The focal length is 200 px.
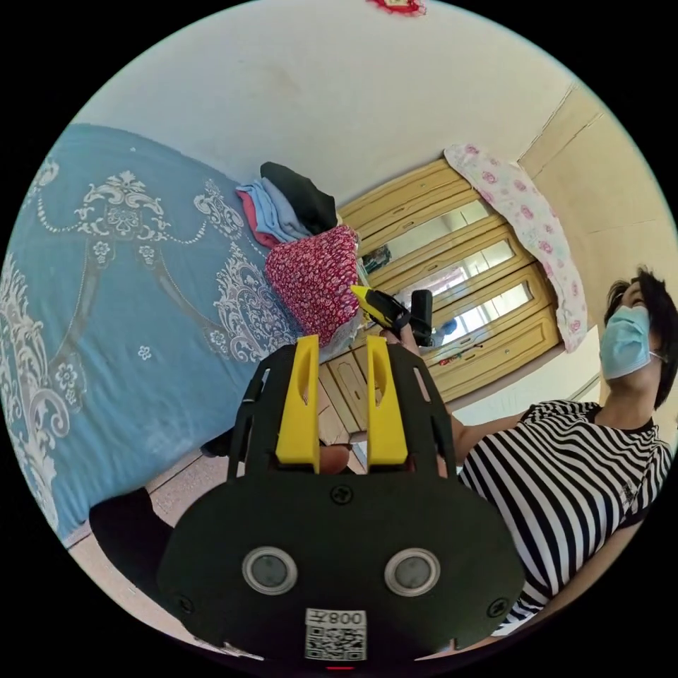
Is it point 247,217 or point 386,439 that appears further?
point 247,217

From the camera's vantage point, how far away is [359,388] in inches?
67.08

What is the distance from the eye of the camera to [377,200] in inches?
51.08

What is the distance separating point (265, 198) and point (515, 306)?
1.816 m

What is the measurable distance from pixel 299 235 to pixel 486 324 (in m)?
1.454

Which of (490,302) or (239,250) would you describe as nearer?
(239,250)

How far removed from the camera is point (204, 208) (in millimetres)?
467

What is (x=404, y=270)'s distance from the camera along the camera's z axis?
4.615 feet

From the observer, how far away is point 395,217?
1.285 meters

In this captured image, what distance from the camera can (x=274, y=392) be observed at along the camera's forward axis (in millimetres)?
83

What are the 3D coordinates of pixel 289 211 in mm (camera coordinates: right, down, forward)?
(-216, -531, 670)

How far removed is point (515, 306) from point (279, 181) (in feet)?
5.897

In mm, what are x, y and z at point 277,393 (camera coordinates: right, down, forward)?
(-29, 21, 83)

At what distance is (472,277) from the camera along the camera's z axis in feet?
4.179

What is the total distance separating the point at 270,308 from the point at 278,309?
0.131 ft

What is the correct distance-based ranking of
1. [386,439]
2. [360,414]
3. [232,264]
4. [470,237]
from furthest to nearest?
[360,414] → [470,237] → [232,264] → [386,439]

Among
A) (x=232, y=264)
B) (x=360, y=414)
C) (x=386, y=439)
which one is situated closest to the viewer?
(x=386, y=439)

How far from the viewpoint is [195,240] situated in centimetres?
41.0

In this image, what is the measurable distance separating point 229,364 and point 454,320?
4.962 ft

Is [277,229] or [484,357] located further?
[484,357]

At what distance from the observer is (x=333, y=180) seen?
1070mm

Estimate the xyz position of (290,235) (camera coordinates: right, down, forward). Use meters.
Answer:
(-0.228, -0.472, 0.765)

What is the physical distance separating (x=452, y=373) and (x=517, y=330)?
67.5 centimetres
